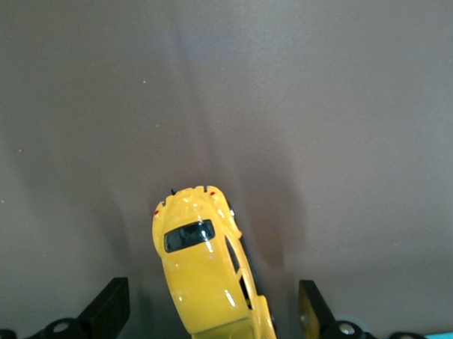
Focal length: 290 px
Straight-line range from the fingertips to the yellow beetle car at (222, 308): 2 centimeters.
